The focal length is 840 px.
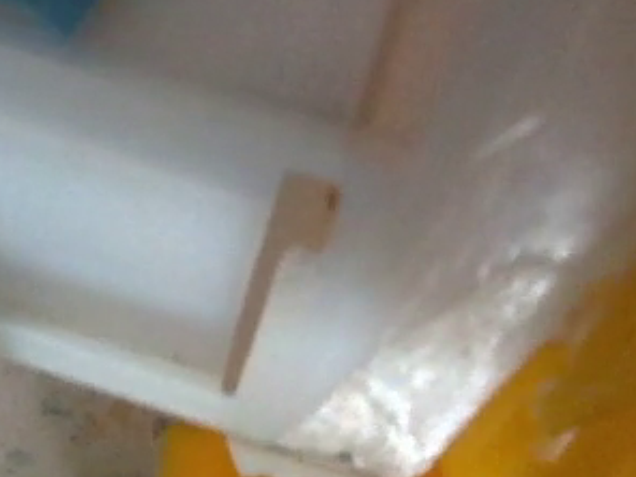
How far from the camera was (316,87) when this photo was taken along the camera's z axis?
8.8 centimetres

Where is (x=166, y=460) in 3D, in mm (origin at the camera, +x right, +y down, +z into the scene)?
(-16, 23, 86)

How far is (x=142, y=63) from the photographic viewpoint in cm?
8.7

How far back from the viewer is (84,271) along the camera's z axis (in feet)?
0.177

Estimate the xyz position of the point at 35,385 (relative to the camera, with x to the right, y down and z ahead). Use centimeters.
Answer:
(-3.1, 1.6, 9.2)

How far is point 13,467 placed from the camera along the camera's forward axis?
0.093 metres

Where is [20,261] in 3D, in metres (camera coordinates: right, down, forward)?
(-0.019, 0.001, 0.054)

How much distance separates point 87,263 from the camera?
0.178 feet

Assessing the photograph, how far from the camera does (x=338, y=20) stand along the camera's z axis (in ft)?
0.287

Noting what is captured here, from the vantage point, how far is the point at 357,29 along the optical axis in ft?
0.287

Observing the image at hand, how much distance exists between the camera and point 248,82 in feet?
0.287

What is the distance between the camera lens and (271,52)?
8.7cm
